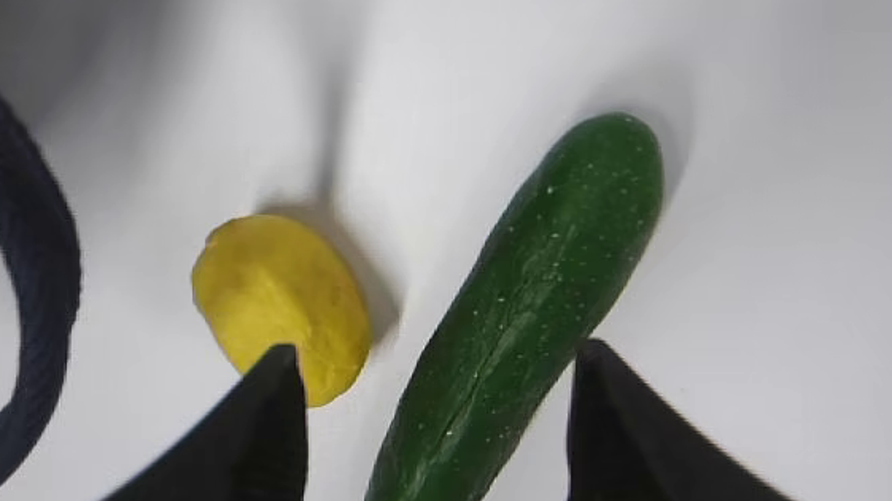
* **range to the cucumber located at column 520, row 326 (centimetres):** 23.1
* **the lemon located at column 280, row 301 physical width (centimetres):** 4.9
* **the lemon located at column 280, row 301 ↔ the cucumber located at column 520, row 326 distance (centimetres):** 7.4
